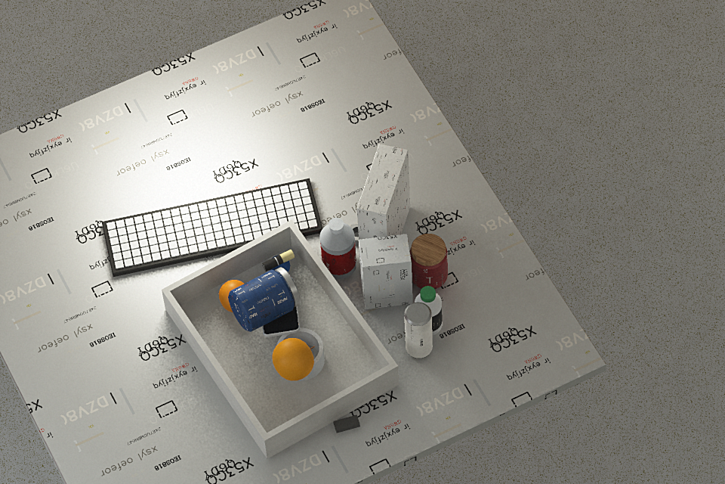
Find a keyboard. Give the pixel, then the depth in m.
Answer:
[208,227], 5.236 m

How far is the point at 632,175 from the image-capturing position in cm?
608.0

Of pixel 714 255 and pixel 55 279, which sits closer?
pixel 55 279

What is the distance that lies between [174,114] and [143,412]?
0.71m

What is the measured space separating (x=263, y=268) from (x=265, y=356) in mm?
203

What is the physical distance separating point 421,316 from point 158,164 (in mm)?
721

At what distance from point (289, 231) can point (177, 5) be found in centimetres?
138.3

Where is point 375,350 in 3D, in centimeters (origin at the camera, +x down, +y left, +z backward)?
(21.1, -2.6, -502.7)

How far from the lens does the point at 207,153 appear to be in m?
5.35

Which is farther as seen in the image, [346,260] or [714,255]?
[714,255]

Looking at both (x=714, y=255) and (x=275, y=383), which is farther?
(x=714, y=255)

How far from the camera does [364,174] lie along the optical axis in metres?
5.31

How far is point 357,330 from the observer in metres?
5.08

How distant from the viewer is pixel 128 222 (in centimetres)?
524.8

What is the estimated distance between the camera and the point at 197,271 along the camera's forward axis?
5112 mm

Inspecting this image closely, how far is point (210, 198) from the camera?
208.40 inches

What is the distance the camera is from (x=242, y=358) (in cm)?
508.5

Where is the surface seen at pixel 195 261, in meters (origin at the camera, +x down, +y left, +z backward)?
(0.039, 0.338, -5.213)

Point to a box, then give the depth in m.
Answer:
(385, 194), 5.034 m
